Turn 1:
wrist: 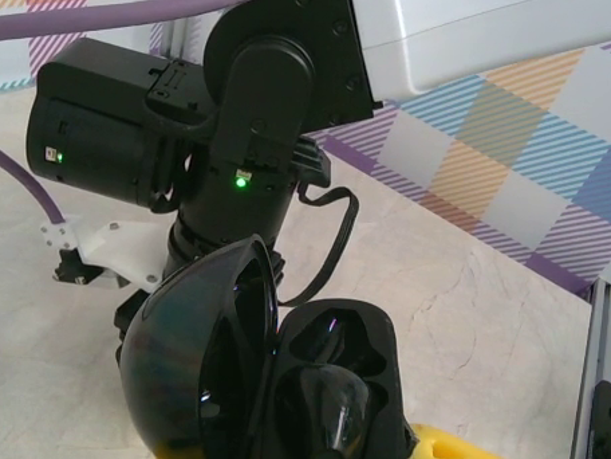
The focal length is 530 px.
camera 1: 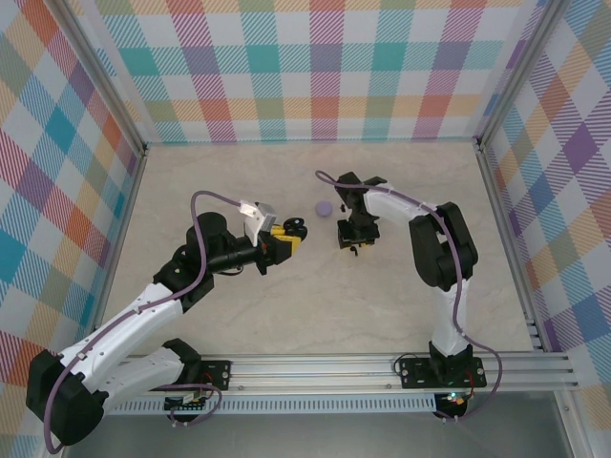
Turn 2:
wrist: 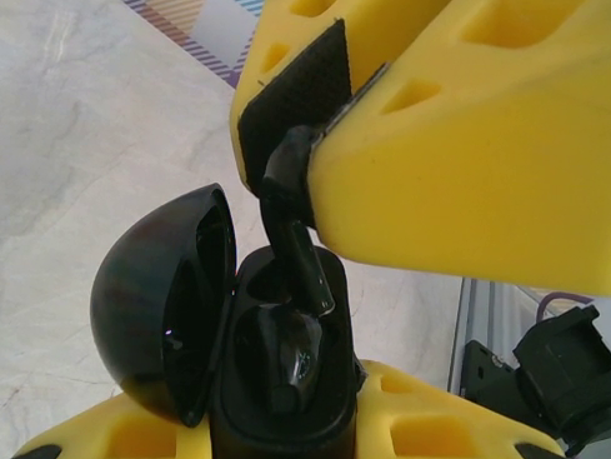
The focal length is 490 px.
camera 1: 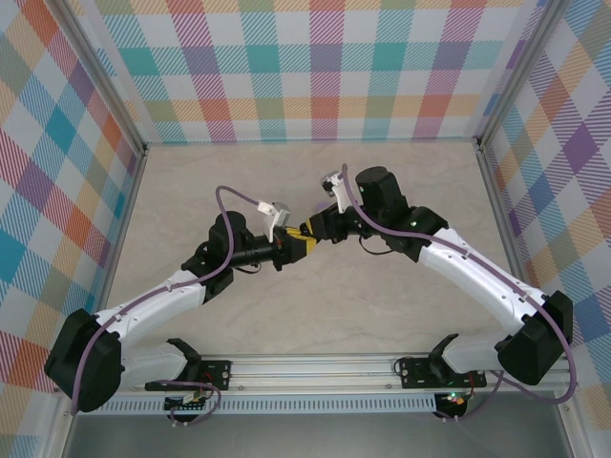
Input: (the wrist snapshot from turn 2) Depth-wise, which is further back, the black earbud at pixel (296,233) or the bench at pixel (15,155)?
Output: the bench
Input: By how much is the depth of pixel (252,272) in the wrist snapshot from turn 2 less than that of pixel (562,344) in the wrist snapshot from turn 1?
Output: 478mm
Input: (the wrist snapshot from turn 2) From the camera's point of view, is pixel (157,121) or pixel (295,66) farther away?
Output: pixel (157,121)
